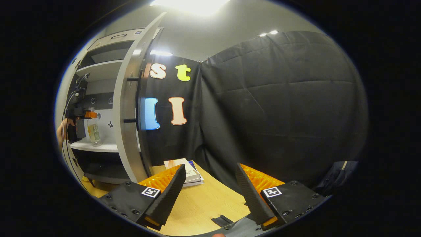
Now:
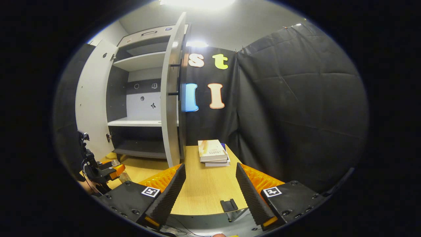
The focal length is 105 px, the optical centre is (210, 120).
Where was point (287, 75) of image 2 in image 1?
[254, 86]
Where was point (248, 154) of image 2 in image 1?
[220, 169]
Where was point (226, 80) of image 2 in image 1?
[187, 94]
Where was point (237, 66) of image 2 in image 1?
[199, 78]
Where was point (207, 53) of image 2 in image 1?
[170, 63]
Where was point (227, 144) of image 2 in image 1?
[195, 161]
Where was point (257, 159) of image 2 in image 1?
[229, 173]
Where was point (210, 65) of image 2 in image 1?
[173, 76]
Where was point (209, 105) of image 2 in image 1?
[170, 121]
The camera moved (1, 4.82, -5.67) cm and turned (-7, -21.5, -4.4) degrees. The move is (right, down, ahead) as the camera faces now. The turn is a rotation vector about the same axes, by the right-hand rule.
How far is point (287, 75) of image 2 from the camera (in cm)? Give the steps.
In image 1: (254, 86)
Lens distortion: too large to triangulate
Depth ≈ 52.8 cm
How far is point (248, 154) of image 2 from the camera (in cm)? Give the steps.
In image 1: (220, 169)
Lens distortion: too large to triangulate
Depth ≈ 98.5 cm
